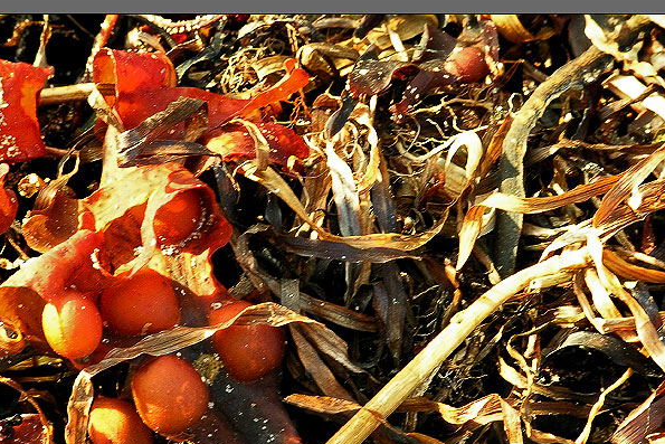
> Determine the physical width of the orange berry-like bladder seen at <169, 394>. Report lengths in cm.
Best guess: 1.4 centimetres.
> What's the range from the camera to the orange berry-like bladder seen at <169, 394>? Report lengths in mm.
Roughly 253 millimetres.
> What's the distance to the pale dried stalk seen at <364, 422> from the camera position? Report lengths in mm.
About 259 millimetres from the camera.
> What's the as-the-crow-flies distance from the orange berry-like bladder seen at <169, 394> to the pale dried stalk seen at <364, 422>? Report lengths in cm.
It comes to 4.0 centimetres.
